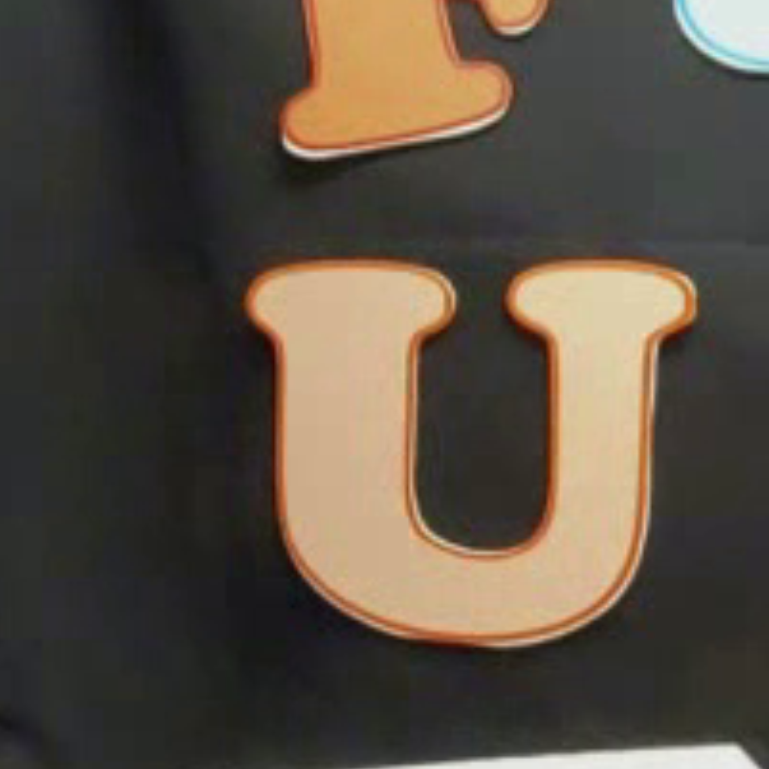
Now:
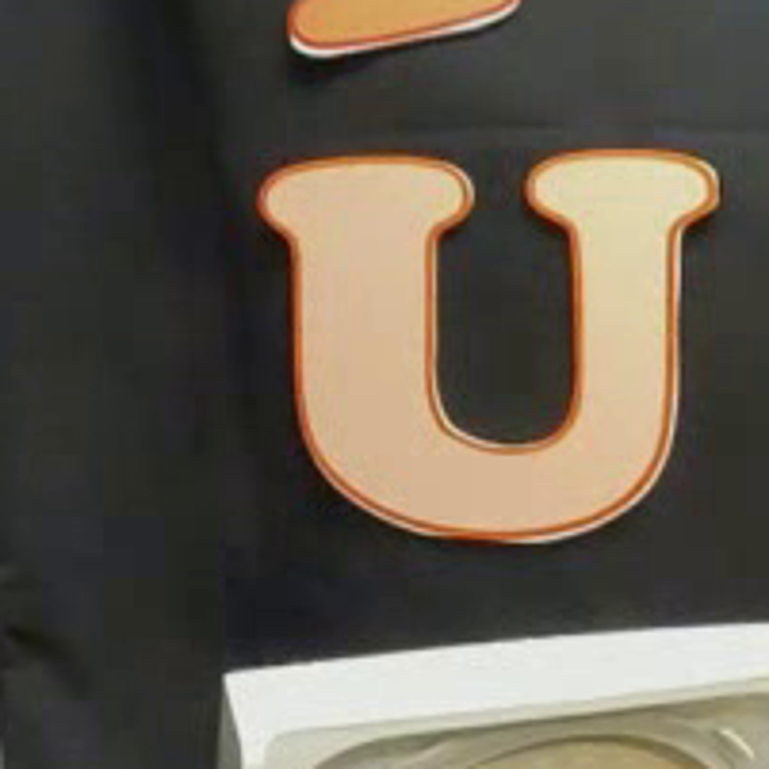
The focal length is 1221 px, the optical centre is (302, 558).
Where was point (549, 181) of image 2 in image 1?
[530, 291]
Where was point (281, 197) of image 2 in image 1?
[267, 299]
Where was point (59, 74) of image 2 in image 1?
[57, 165]
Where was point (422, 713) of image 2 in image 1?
out of view
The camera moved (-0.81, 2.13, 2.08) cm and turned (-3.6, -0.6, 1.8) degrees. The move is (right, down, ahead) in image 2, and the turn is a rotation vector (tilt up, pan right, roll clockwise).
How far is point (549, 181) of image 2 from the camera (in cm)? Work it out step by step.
In image 1: (530, 291)
Lens distortion: too large to triangulate
Estimated depth ~ 79.4 cm
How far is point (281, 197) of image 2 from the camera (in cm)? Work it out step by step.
In image 1: (267, 299)
Lens distortion: too large to triangulate
Estimated depth ~ 86.4 cm
